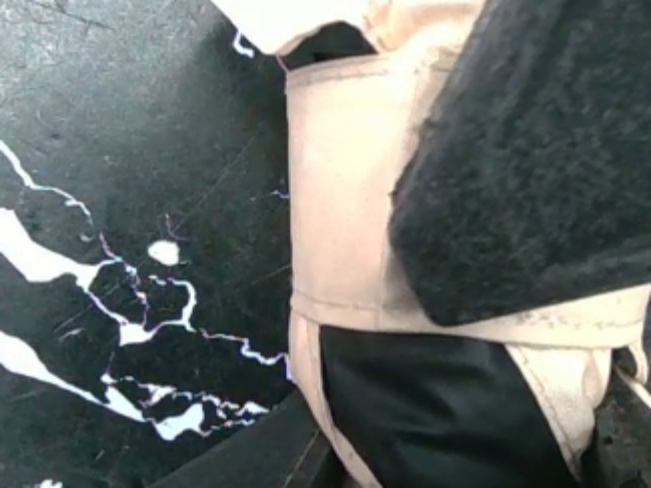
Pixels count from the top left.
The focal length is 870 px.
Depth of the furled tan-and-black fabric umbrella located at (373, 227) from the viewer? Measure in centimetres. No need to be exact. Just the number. 10
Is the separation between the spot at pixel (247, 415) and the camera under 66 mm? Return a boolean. false
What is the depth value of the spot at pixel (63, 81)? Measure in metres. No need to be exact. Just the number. 0.14
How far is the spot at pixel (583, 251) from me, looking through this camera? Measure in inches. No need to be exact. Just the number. 3
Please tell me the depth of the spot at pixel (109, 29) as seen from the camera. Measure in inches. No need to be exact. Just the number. 5
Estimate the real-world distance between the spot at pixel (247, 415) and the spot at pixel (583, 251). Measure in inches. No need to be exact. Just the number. 3
